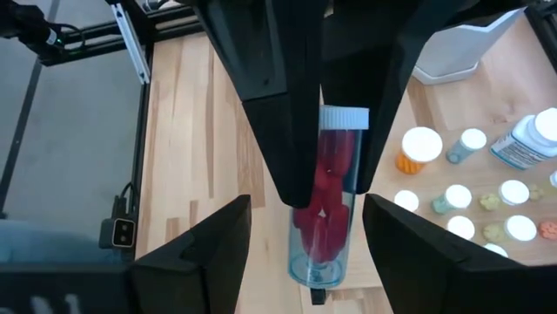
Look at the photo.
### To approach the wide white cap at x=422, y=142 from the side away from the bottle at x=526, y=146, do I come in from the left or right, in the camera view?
left

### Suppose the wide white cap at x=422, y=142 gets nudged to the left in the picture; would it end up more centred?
yes

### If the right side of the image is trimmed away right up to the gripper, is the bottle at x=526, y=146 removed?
yes

